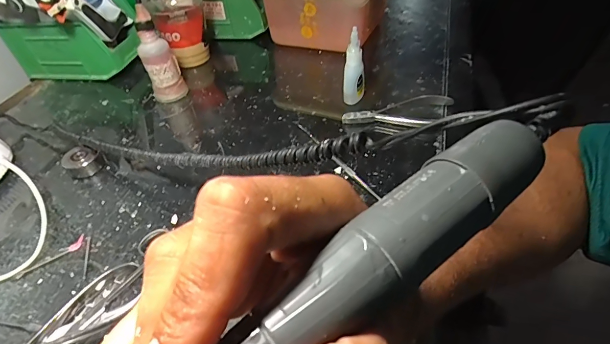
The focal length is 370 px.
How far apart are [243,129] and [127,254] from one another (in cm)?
18.3

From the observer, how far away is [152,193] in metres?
0.375

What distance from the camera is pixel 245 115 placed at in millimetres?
456

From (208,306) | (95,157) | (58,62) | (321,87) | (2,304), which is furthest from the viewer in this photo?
(58,62)

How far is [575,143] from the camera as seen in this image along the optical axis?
0.279 m

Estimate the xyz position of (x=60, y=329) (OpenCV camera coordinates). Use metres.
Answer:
(-0.177, 0.114, 0.271)

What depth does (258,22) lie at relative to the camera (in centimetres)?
60.1

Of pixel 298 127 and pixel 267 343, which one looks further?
pixel 298 127

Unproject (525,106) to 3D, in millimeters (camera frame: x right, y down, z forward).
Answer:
(80, -24, 136)

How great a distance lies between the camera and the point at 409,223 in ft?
0.348

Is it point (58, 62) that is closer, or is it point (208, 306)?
point (208, 306)

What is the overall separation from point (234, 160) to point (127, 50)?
1.291ft

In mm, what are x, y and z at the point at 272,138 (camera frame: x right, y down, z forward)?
(-37, -37, 417)

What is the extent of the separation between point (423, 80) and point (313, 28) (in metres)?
0.175

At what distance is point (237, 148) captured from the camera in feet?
1.360

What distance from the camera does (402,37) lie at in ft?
1.863

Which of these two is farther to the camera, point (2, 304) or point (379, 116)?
point (379, 116)

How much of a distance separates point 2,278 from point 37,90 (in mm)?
356

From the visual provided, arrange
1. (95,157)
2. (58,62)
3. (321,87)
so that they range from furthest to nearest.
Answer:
(58,62) → (321,87) → (95,157)

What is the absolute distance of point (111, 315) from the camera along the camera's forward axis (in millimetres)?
275

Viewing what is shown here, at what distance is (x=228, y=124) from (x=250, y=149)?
0.186ft

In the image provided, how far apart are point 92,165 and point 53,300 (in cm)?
15.9

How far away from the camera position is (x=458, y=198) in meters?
0.112
